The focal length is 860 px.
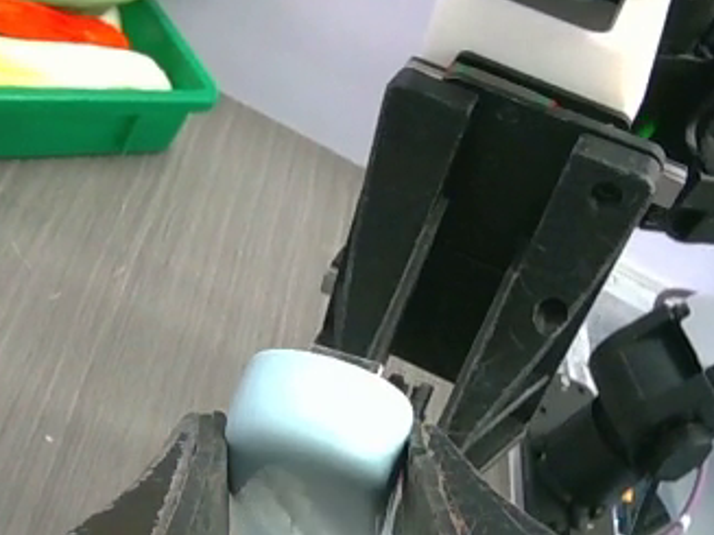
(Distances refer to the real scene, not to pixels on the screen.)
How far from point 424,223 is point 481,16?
5.5cm

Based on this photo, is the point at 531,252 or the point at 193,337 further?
the point at 193,337

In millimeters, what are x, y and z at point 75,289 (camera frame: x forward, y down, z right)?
(498, 13, -165)

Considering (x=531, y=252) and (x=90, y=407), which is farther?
(x=90, y=407)

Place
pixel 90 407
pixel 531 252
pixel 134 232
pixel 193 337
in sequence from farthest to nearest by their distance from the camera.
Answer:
pixel 134 232 > pixel 193 337 > pixel 90 407 > pixel 531 252

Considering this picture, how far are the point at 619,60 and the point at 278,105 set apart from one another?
54.8 cm

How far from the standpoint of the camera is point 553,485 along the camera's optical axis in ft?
1.885

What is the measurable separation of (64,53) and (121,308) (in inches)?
6.43

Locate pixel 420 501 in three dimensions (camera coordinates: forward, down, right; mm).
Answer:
(113, 31, 8)

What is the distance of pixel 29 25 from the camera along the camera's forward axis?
0.526 metres

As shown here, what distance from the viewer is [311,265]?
2.052 ft

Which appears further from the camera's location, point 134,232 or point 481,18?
point 134,232

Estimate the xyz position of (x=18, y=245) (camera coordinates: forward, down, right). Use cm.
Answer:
(49.9, -1.3, -19.9)

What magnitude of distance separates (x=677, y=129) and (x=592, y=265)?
0.394 feet

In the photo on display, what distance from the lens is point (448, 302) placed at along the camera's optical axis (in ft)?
0.851

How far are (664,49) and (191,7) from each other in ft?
1.646

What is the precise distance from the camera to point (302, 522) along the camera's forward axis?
0.455 feet

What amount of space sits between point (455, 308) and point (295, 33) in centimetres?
50.3

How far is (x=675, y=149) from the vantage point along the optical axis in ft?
1.021

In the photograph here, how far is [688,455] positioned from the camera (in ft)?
1.660

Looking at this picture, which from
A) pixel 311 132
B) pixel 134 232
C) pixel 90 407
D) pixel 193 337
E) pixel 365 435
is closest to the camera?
pixel 365 435

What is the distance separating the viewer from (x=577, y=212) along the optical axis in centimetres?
21.4

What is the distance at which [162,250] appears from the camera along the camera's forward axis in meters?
0.557
